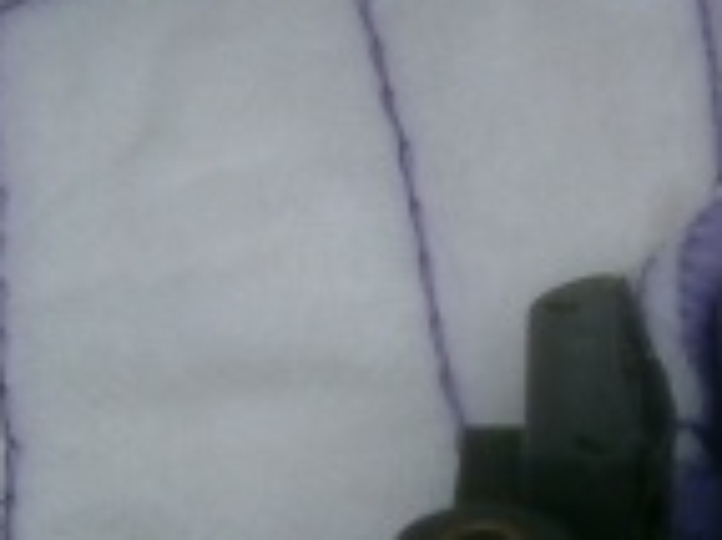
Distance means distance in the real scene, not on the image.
What distance separates the point at <42, 481> from the point at <482, 138>? A rough figure will do.
=> The distance is about 5 cm.
Along the viewing direction, how far away is the point at <42, 481>? A rough figure will do.
=> Maybe 11 cm.
Would the point at <482, 138> be more than 7 cm from the camera in this shot?
=> yes
Measure the point at <557, 153> to the point at <68, 118>, straight line. A rough figure will do.
=> It comes to 5 cm.
